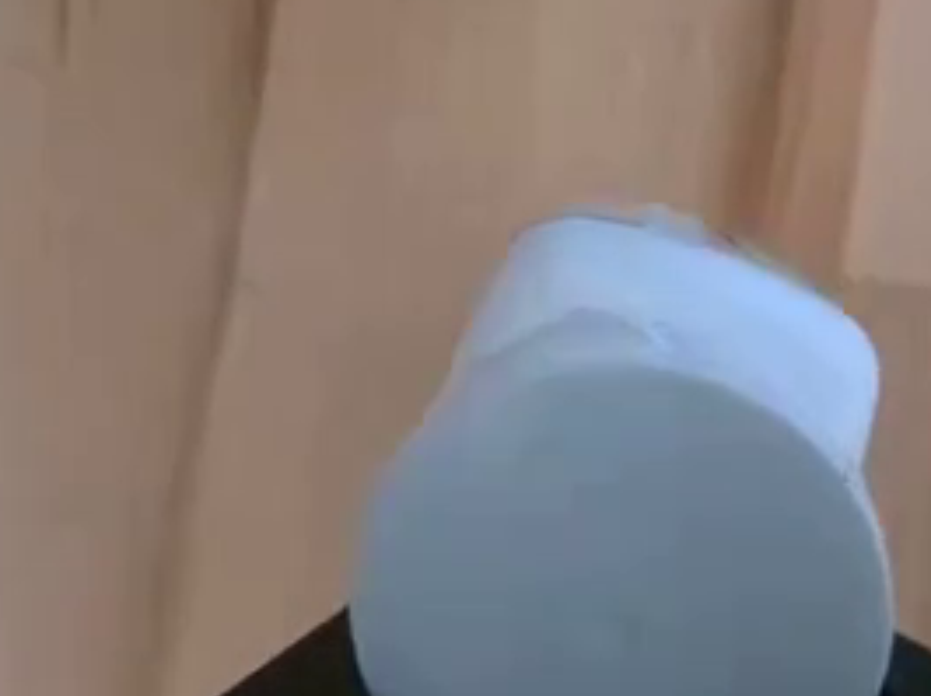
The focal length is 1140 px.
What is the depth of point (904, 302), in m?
0.179
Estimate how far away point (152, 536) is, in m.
0.172
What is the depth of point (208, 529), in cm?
17.2
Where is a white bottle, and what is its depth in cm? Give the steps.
Location: (628, 617)
Edge pixels: (419, 431), (881, 680)
Apparent span = √((881 − 419)² + (680 − 431)²) = 525 px
Actual span ≈ 3.6 cm
Distance from the camera = focal length × actual span ÷ apparent span = 1140 × 3.6 ÷ 525 = 7.8 cm
